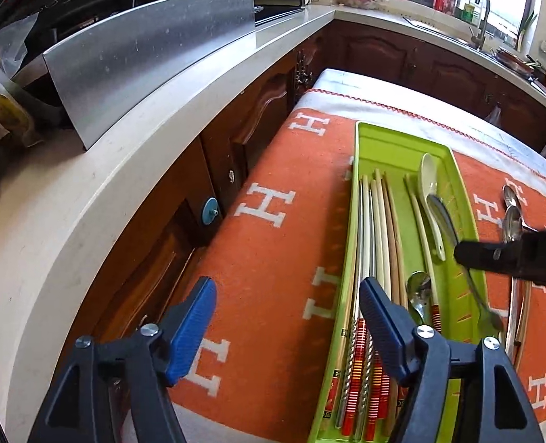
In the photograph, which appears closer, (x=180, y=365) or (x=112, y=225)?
(x=180, y=365)

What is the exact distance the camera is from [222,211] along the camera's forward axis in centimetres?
34.9

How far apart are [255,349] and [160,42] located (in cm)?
27.9

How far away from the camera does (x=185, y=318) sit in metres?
0.08

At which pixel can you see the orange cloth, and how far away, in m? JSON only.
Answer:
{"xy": [270, 250], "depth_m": 0.205}

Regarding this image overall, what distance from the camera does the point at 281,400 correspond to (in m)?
0.14

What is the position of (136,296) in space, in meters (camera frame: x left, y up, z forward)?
(0.139, -0.076, 0.216)

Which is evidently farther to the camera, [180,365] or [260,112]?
[260,112]

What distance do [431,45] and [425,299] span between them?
36.37 inches

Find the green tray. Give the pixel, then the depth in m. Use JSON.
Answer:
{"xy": [402, 142], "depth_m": 0.238}

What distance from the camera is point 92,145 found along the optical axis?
0.15m

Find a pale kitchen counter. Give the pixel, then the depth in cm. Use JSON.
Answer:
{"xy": [95, 170], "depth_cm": 13.3}

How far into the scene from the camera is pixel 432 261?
19.2 cm

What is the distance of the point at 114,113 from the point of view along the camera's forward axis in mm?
161

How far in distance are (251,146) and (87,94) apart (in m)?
0.29

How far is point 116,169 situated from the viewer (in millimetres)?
132

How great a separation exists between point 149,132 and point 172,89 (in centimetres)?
7.2

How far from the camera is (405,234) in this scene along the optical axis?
8.25 inches

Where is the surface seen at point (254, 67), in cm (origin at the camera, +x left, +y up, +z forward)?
(2.5, 18.9, 26.3)
